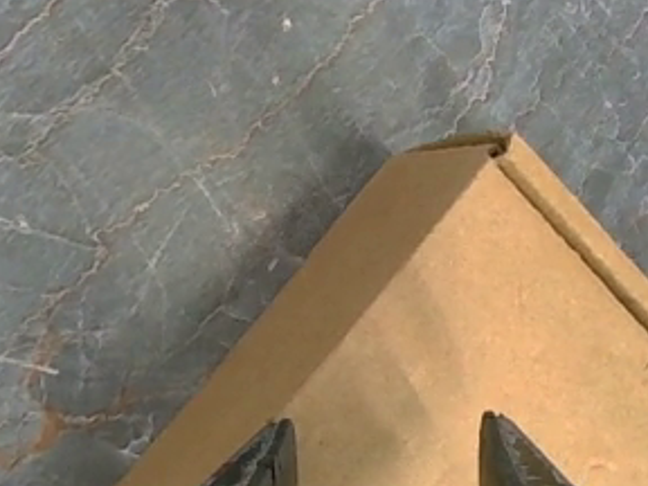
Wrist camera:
What distance is there between the point at 392,16 and the point at 291,178 (centimetres)? Leave out the unit. 4.6
For this photo, is the point at 203,475 or the point at 68,334 closer to the camera? point at 203,475
Work out whether the point at 291,178 or the point at 550,264 is the more distant one. point at 291,178
The point at 7,363 is how far from the camera (centimetres)? Leave out the unit. 18.5
From this vantage point, how far off is the point at 392,16 (centimetres)? Leave out the unit. 21.2
Compute the norm of the vector from the point at 203,475 to the point at 550,264. In centimetres, please. Leave out the unit. 7.5
What depth does the camera see the point at 154,282 at (centimetres)? Leave out the unit. 19.5
